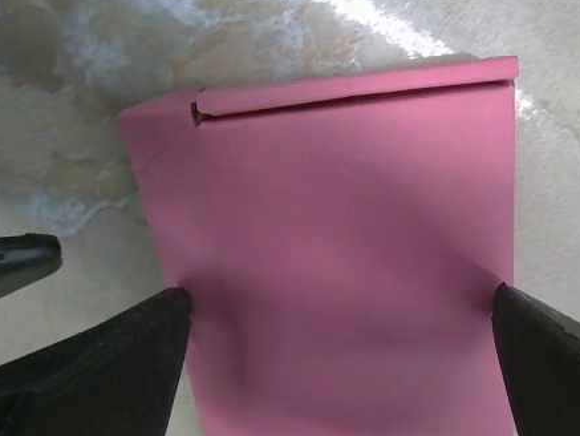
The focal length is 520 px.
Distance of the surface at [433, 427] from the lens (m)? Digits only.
0.160
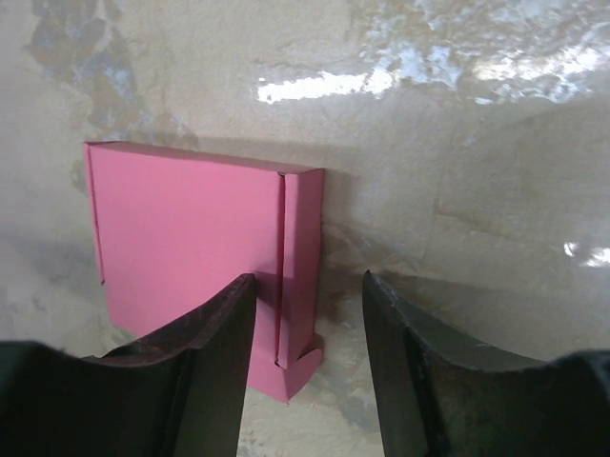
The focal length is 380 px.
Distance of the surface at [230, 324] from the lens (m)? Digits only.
0.098
